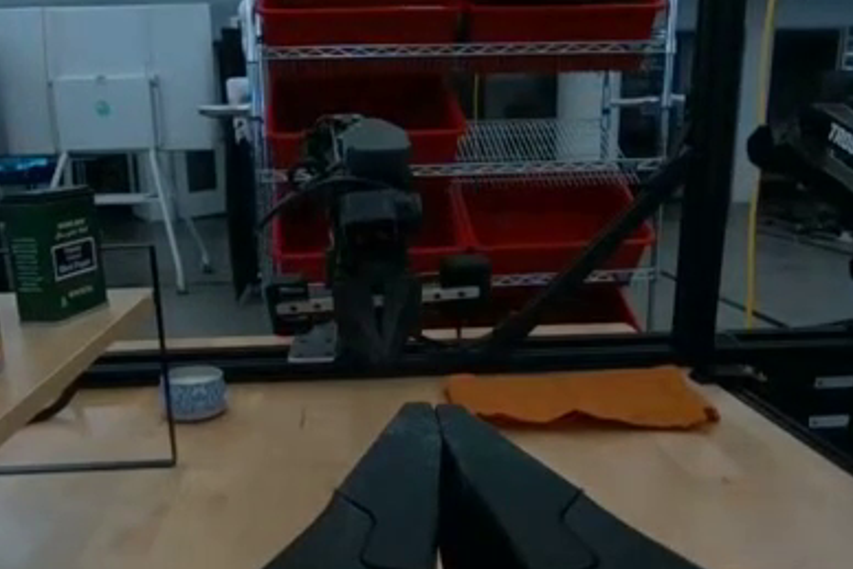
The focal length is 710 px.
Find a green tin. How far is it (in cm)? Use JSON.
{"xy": [49, 216], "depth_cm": 43.8}
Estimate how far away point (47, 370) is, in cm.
36.4
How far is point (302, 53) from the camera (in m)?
1.682
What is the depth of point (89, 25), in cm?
399.3
